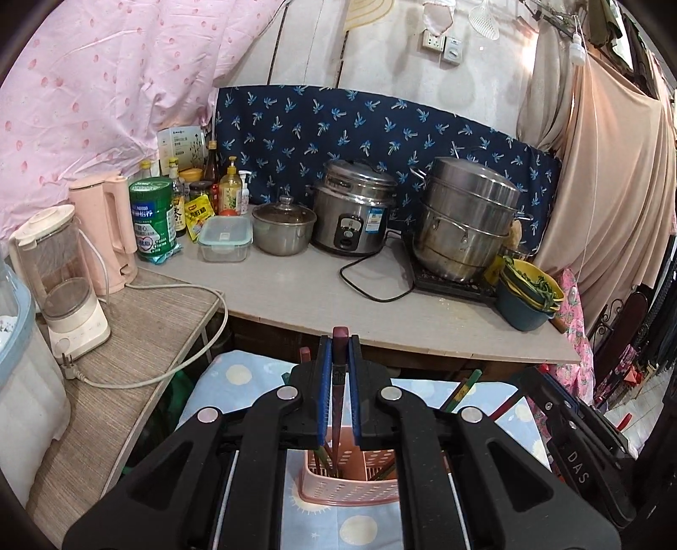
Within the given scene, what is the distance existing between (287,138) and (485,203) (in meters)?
0.73

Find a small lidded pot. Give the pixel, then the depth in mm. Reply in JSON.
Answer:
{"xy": [284, 226], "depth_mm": 675}

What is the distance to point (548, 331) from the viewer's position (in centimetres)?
64.6

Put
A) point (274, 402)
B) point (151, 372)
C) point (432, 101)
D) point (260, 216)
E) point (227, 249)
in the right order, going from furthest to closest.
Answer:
1. point (432, 101)
2. point (260, 216)
3. point (227, 249)
4. point (151, 372)
5. point (274, 402)

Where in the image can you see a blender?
(64, 279)

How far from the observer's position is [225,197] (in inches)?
31.03

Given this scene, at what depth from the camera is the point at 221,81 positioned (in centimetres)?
75.7

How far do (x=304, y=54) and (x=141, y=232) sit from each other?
897mm

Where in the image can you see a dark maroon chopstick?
(337, 423)

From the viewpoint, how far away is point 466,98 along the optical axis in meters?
0.80

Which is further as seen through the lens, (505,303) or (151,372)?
(505,303)

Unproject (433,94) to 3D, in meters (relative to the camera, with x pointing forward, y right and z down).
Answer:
(0.814, 0.377, -0.726)

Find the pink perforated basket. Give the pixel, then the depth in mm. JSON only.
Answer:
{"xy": [351, 487], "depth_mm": 196}

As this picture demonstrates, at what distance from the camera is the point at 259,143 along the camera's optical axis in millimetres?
900

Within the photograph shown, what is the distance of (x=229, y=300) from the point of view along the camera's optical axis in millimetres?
528

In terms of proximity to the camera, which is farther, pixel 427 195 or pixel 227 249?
pixel 427 195

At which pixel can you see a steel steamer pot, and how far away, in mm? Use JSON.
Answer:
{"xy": [466, 224], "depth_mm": 599}

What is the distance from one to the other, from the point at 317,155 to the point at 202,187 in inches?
17.25

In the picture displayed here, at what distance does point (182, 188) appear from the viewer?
2.174 ft

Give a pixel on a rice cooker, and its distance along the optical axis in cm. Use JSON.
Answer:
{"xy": [353, 220], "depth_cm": 70.9}

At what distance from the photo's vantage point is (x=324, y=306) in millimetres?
577

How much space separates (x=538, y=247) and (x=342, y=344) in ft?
3.63

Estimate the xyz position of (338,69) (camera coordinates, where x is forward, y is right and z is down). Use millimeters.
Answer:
(796, -3, -810)
